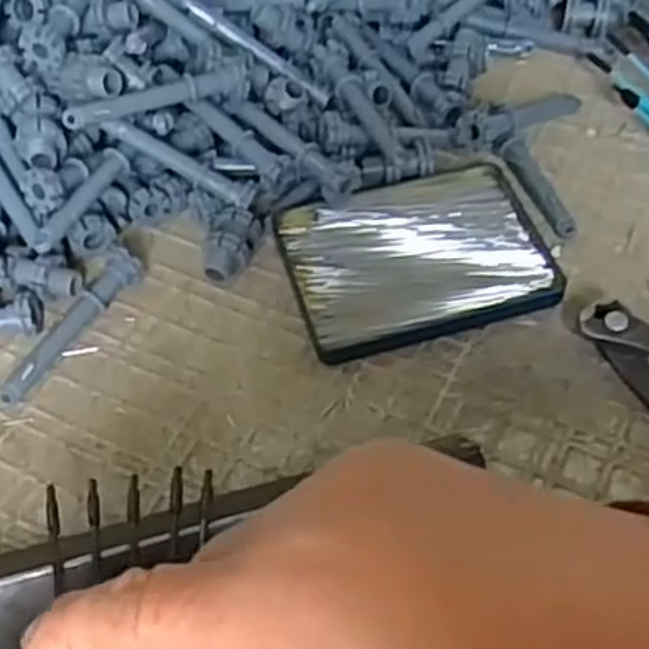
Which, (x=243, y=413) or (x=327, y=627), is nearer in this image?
(x=327, y=627)

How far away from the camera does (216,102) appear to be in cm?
48.5

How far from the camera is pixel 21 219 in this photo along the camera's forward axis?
1.488 ft

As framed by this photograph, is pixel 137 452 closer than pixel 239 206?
Yes

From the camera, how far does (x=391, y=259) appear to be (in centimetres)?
46.9

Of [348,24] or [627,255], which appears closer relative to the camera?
[627,255]

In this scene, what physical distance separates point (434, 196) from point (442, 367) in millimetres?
110

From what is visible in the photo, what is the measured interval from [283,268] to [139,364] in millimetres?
90

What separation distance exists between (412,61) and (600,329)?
0.680ft

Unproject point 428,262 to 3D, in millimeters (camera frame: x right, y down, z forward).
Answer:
(53, -31, 467)

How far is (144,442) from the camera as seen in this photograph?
0.405m

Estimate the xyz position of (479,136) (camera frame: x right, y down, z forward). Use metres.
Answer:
(0.081, -0.098, 0.481)

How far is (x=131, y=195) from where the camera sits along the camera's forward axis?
0.477 meters

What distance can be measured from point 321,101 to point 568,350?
198mm

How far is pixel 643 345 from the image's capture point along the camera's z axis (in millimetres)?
422

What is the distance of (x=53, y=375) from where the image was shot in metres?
0.428

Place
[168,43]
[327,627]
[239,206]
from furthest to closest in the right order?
[168,43]
[239,206]
[327,627]

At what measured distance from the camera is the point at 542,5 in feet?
1.862

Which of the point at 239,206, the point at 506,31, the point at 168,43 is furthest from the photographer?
the point at 506,31

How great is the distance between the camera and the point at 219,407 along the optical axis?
41.5 centimetres

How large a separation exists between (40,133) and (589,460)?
0.995 feet

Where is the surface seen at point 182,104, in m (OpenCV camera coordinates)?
(-0.075, -0.116, 0.485)

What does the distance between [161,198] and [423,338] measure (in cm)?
15.9
